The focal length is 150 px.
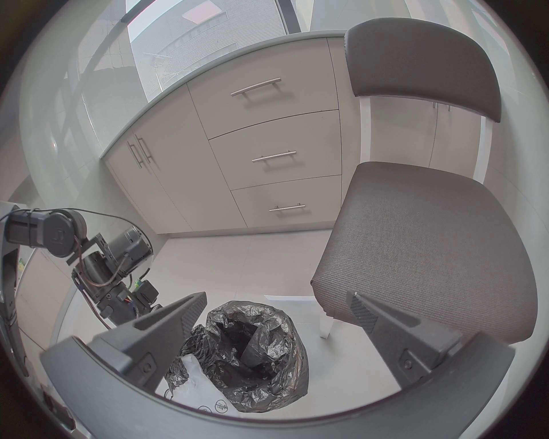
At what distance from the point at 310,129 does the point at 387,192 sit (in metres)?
0.321

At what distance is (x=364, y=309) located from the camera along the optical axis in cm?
6.8

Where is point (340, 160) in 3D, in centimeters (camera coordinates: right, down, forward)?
(22.8, -20.4, 46.5)

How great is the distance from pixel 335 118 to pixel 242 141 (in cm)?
30.9

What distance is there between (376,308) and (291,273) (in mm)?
597

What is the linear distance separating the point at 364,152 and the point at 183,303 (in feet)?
1.460

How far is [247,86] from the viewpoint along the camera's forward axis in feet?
1.127

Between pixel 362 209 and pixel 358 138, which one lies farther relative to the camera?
pixel 358 138

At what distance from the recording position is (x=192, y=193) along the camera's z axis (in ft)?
2.138

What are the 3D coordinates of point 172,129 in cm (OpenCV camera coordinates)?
(-39.1, -34.8, 44.7)

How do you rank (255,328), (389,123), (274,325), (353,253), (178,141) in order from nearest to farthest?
(353,253), (274,325), (255,328), (389,123), (178,141)

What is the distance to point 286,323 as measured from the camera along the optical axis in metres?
0.263

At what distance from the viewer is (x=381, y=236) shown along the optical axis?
0.149m

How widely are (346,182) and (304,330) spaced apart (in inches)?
22.03

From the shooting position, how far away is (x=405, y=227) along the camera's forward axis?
14.5cm

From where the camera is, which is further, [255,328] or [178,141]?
[178,141]

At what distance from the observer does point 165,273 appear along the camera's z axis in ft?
2.563

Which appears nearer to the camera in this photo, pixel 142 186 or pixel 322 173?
pixel 322 173

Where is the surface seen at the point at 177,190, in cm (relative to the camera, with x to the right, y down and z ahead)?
(-47.7, -14.3, 64.9)

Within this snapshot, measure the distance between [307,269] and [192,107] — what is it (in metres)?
0.773

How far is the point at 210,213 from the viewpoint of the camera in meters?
0.724

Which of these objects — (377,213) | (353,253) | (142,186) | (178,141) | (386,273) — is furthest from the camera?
(142,186)

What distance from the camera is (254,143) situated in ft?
1.537
